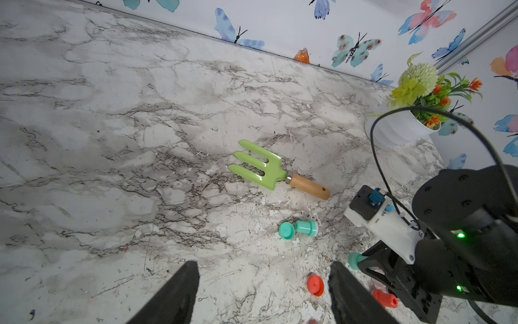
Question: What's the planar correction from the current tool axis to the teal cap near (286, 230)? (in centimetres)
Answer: 4.3 cm to the right, then 14.0 cm down

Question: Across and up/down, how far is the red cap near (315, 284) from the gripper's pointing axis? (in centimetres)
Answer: 8.6 cm to the right, then 20.1 cm down

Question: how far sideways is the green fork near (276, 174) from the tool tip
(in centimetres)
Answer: 2.7 cm to the right

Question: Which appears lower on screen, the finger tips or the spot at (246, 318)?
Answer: the spot at (246, 318)

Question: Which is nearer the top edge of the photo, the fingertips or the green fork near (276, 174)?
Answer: the green fork near (276, 174)

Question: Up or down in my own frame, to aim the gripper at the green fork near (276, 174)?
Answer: down

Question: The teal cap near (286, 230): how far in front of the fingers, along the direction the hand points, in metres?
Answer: 0.163 m

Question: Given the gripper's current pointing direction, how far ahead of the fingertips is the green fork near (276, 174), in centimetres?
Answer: 22.9 cm

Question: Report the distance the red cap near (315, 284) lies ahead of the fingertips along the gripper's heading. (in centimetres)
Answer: 11.6 cm

